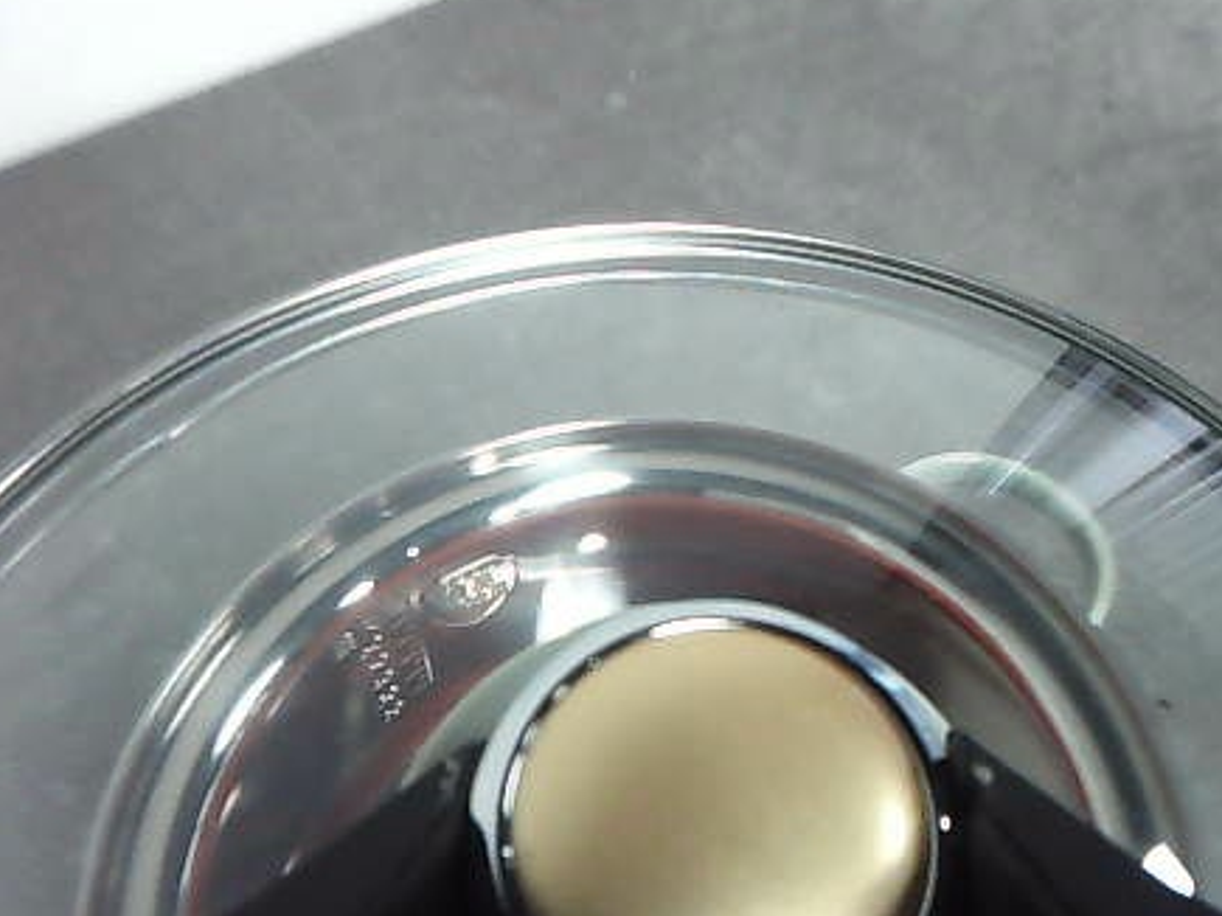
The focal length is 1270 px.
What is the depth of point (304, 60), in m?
0.675
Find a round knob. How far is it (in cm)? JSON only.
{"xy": [723, 802], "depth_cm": 11.3}
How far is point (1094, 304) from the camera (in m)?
0.580
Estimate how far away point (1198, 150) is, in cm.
64.7
